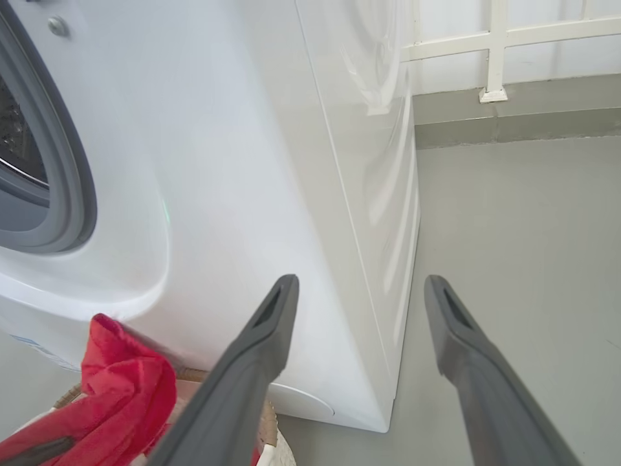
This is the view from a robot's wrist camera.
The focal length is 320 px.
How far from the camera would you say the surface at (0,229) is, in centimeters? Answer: 34.9
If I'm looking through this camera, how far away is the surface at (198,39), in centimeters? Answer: 12.8
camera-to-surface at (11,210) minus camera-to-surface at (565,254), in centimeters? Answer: -14.6
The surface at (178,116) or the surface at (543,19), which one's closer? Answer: surface at (178,116)
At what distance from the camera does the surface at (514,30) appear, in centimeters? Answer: 84.7
